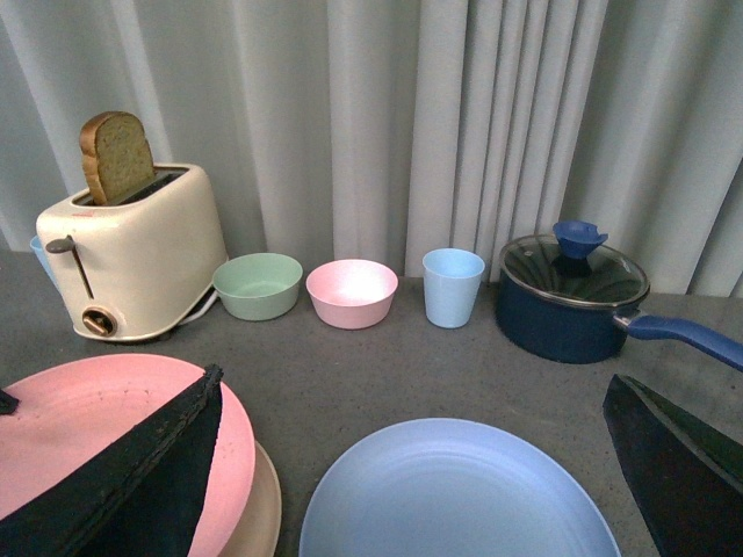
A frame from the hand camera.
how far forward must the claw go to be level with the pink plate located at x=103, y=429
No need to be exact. 208 mm.
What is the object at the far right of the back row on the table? It is a dark blue pot with a glass lid and a long handle.
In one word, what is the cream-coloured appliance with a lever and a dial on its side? Toaster
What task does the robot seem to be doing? It seems to be moving or stacking dishes on the table.
